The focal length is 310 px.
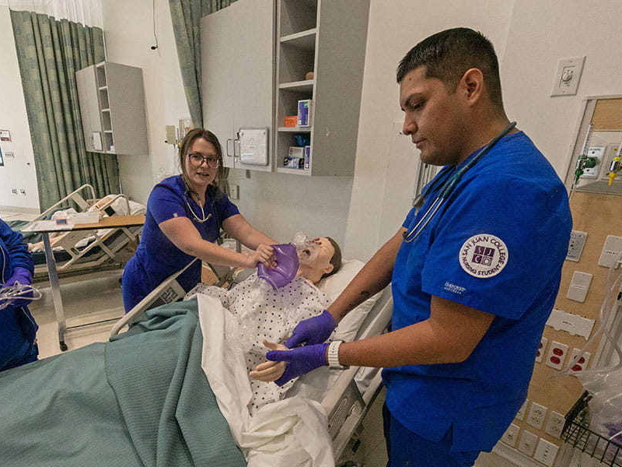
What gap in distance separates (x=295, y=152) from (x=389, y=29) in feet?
2.85

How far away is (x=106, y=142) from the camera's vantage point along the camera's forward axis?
12.7 feet

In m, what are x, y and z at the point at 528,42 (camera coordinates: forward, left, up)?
(1.30, -0.87, 0.77)

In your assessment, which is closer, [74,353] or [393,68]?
[74,353]

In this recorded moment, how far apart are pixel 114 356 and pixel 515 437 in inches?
71.0

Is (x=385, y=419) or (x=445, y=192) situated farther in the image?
(x=385, y=419)

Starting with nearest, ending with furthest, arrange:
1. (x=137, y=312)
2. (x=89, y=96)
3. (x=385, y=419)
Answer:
(x=385, y=419) → (x=137, y=312) → (x=89, y=96)

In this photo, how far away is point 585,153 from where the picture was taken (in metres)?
1.26

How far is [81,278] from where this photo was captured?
299cm

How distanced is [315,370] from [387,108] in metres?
1.48

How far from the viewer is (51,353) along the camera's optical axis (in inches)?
86.2

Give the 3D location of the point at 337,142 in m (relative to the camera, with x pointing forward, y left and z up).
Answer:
(1.96, -0.16, 0.57)

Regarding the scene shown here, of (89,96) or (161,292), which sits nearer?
(161,292)

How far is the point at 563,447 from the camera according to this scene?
1.41 m

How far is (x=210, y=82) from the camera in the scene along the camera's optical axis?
256cm

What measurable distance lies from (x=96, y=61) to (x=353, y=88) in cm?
408

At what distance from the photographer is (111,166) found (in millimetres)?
4462

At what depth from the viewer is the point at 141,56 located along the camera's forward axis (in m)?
3.71

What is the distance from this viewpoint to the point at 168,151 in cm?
363

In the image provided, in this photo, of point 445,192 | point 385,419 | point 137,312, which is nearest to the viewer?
point 445,192

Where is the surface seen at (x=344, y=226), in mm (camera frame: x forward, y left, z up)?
(2221, -227, 52)

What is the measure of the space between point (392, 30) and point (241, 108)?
111cm

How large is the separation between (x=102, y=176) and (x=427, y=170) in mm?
4597
